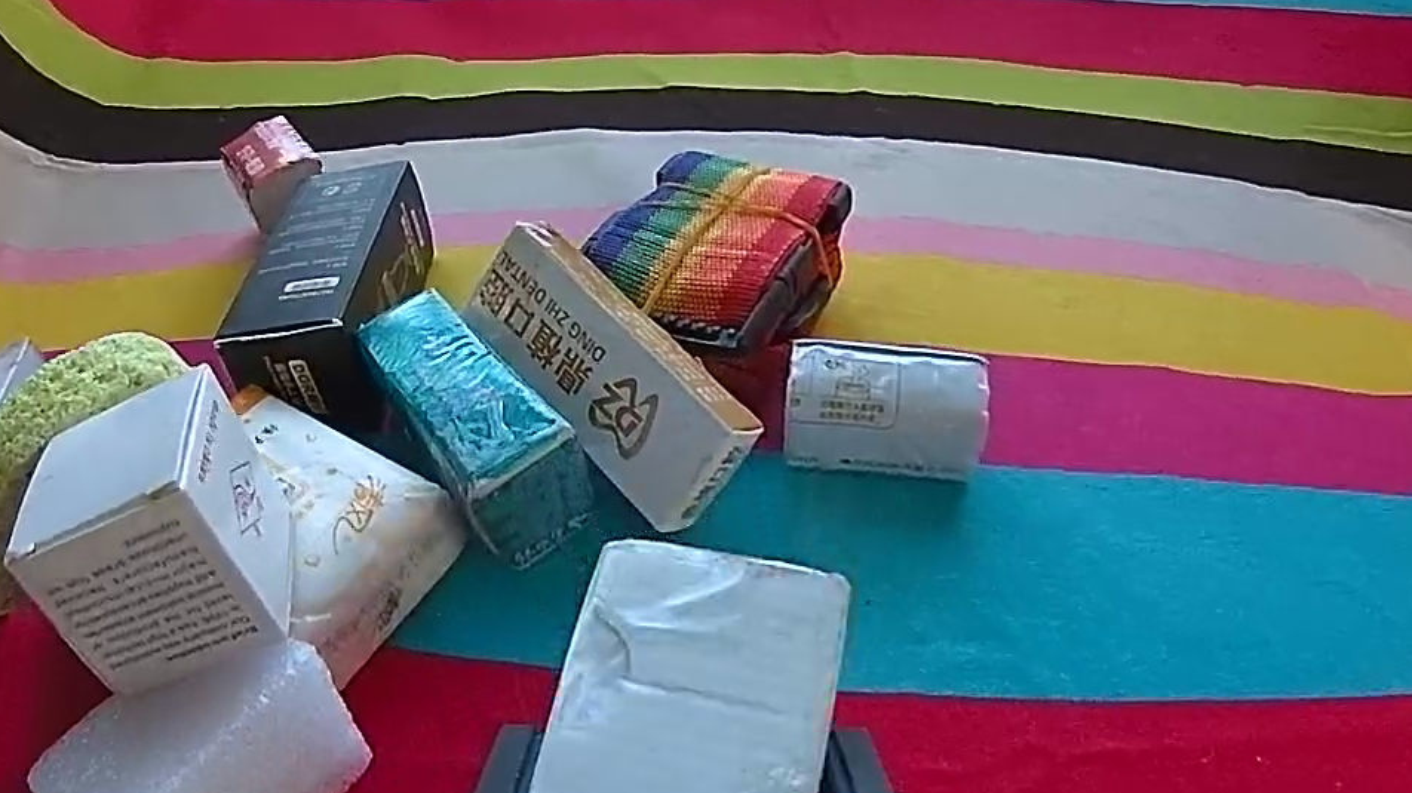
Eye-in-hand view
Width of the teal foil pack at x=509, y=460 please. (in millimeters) Close to 27 mm.
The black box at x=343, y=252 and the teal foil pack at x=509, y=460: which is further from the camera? That would be the black box.
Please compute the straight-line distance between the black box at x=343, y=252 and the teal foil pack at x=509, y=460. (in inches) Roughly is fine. Close to 4 in.
